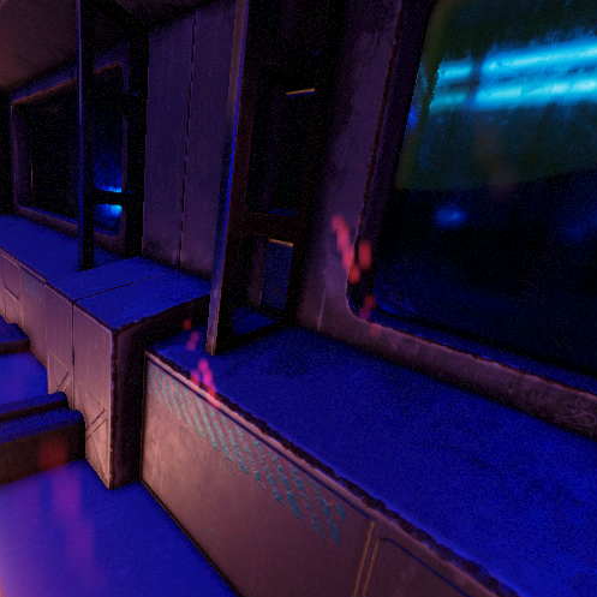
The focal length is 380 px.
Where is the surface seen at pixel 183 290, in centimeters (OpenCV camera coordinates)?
(-55, -4, 178)

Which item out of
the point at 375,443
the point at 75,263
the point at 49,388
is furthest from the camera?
the point at 75,263

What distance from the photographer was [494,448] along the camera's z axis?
102 centimetres

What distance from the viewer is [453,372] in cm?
127

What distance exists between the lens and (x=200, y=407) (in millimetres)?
1299

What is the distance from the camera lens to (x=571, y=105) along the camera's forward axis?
1.21 m

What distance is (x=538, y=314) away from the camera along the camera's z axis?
127 cm

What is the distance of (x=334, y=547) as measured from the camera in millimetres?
941

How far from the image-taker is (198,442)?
132 centimetres

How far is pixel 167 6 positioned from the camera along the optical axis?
1.88 metres

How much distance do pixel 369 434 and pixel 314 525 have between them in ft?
0.93

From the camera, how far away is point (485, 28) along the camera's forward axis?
1343mm

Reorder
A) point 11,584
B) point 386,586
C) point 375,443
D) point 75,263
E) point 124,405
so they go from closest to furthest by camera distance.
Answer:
1. point 386,586
2. point 375,443
3. point 11,584
4. point 124,405
5. point 75,263

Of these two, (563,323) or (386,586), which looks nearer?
(386,586)

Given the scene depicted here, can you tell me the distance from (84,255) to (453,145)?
2.07 meters

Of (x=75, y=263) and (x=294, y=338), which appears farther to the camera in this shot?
(x=75, y=263)

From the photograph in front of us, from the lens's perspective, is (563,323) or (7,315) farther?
(7,315)

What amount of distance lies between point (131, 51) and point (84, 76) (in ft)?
1.27

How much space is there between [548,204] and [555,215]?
0.04 meters

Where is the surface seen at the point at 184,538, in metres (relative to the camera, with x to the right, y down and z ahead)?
(-0.45, 0.94, 1.41)

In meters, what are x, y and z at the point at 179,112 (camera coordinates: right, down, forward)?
(-0.61, -0.93, 1.97)

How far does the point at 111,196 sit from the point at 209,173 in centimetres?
88

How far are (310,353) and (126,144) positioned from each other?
2.09 metres
